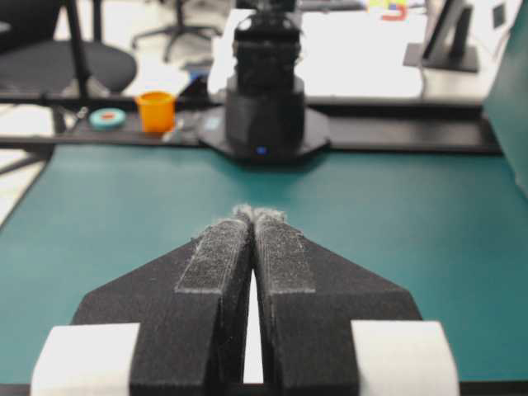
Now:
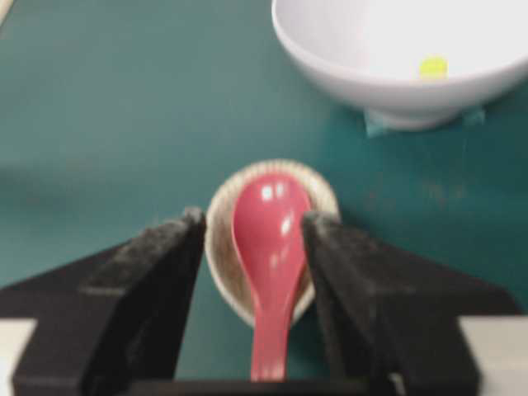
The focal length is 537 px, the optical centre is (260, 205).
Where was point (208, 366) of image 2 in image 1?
out of view
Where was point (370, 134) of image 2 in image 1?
out of view
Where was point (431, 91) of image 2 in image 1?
out of view
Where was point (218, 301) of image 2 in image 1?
out of view
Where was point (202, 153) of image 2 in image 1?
out of view
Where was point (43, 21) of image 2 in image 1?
[17, 254]
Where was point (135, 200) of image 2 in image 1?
out of view
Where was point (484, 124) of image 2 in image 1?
out of view
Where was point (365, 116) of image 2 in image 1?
out of view
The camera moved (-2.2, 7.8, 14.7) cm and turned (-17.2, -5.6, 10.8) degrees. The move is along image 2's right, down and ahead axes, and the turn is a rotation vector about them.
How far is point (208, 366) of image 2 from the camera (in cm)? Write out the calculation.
Match in image 1: out of view, so can't triangulate
Depth ~ 23.0 cm
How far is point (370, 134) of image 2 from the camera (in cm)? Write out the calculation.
Match in image 1: out of view, so can't triangulate
Depth ~ 30.7 cm
